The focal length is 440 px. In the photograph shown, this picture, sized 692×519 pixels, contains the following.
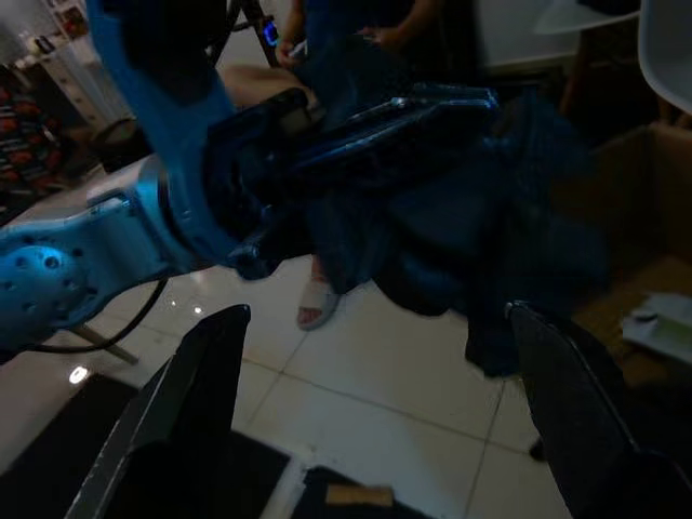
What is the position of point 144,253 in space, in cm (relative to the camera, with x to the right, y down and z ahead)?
(-8.2, 0.0, 17.8)

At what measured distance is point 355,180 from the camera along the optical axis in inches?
5.69

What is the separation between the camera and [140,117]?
13.7 cm

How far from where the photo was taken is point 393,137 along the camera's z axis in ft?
0.439

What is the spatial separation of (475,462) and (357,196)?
0.858 metres

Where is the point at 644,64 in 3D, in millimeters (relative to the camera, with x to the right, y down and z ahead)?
(564, -358, 828)

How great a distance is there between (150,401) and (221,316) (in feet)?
0.090

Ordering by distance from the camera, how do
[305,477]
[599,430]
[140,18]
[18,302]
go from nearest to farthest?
[599,430], [140,18], [18,302], [305,477]

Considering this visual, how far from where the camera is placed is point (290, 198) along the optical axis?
0.495 ft

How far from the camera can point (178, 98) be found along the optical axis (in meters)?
0.143

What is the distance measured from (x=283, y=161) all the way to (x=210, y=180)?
26 millimetres

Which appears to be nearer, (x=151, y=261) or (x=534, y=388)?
(x=534, y=388)

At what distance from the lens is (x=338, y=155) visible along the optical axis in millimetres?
137

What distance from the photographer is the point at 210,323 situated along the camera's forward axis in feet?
0.308

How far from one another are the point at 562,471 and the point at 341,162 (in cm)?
9.9

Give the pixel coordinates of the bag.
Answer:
(477, 205)

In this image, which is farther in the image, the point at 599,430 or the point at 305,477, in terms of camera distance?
the point at 305,477

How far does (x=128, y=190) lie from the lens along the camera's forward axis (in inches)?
6.51
